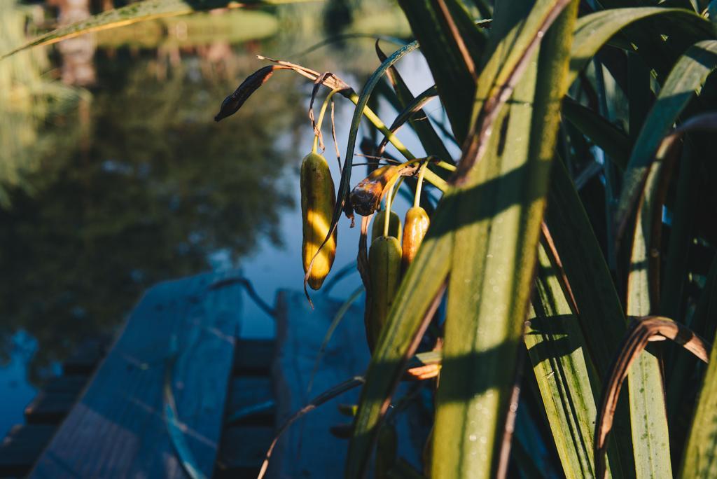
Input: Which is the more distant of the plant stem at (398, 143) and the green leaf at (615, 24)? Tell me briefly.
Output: I think the plant stem.
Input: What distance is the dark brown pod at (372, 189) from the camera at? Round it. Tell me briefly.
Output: Estimated at 46 cm.
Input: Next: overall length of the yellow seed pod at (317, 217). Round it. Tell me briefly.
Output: Best guess, 7 cm.
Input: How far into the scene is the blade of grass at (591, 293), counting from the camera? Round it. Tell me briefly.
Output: Around 48 cm.
